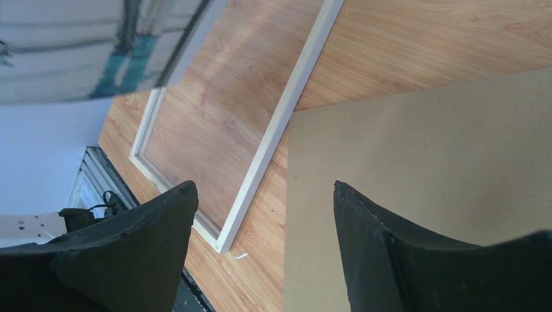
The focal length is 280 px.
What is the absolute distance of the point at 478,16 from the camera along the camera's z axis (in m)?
0.289

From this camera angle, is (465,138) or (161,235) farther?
(465,138)

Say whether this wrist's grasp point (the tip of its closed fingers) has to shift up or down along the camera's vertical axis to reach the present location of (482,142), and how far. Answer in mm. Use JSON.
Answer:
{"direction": "up", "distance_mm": 30}

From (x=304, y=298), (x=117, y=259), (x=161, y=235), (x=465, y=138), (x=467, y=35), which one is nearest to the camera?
(x=117, y=259)

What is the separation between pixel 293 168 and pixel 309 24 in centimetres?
21.0

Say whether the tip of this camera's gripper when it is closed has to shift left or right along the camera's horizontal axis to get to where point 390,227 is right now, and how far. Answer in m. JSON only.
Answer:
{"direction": "right", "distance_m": 0.041}

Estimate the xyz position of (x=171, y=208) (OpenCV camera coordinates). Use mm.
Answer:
(-41, 22, 111)

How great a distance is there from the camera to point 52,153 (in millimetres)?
736

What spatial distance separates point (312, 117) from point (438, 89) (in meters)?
0.152

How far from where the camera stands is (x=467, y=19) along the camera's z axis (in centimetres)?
29.5

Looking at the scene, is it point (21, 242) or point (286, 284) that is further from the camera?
point (21, 242)

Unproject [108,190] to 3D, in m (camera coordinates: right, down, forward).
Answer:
(-0.414, 0.091, 0.696)

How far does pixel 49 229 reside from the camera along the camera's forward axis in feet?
1.562

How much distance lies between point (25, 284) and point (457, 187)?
312mm

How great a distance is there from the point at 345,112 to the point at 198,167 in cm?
29.5

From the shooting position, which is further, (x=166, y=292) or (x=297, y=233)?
(x=297, y=233)

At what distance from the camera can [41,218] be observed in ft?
1.560

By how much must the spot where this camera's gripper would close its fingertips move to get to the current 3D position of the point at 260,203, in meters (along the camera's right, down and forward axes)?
(-0.013, 0.058, 0.282)

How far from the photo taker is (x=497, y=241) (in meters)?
0.241

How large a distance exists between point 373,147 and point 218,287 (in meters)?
0.344

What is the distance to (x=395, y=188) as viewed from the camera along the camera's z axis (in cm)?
30.6

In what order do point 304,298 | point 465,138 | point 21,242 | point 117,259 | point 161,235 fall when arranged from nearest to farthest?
point 117,259
point 161,235
point 465,138
point 304,298
point 21,242

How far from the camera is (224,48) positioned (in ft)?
1.646

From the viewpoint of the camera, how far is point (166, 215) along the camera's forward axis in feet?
0.349

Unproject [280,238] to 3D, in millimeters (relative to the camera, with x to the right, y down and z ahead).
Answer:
(11, 122, 406)

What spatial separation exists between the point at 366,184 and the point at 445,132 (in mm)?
98

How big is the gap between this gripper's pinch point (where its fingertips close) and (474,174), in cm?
22.5
